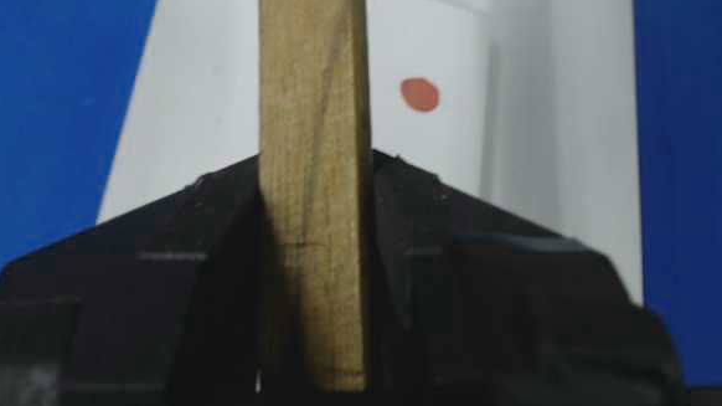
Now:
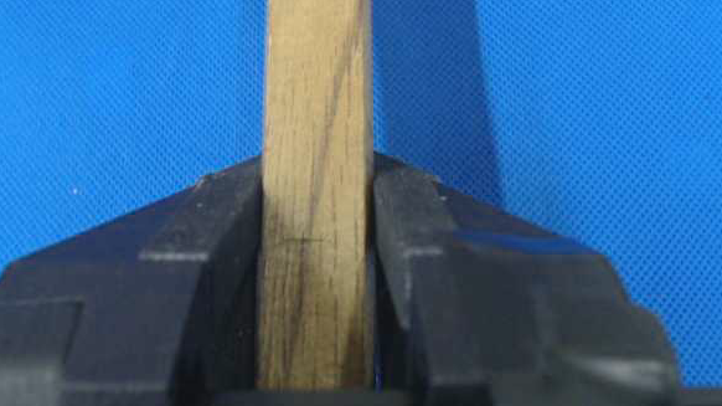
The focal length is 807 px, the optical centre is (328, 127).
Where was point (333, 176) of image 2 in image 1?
moved
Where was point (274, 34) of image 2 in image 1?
moved
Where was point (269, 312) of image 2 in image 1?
moved
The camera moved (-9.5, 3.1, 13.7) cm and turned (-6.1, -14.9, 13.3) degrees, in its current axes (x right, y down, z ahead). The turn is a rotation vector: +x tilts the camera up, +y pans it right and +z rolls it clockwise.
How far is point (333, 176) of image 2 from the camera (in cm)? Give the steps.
Match in image 1: it moved, so can't triangulate
Estimated depth ≈ 12.1 cm
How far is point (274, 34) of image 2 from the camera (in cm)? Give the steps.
Match in image 1: it moved, so can't triangulate
Estimated depth ≈ 12.7 cm
